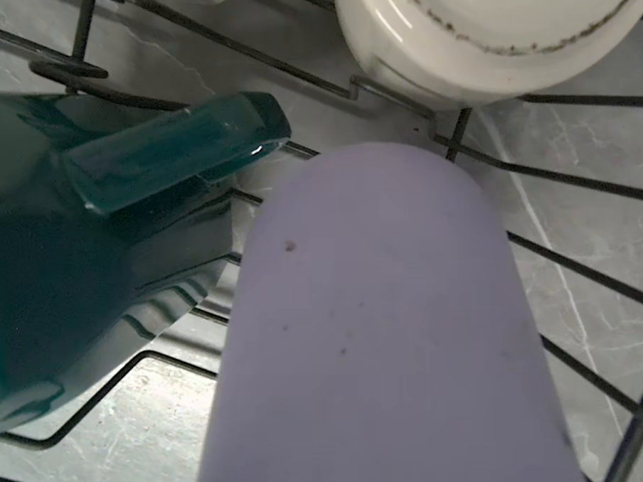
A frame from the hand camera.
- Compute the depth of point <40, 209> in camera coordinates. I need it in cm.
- 10.5 centimeters.
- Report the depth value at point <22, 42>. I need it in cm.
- 21.1 centimeters.
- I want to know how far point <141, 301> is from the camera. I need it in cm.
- 13.8 centimeters.
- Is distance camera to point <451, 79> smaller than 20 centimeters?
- Yes.
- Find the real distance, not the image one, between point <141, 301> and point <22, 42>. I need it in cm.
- 13.4 centimeters.
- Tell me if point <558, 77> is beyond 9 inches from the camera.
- No.
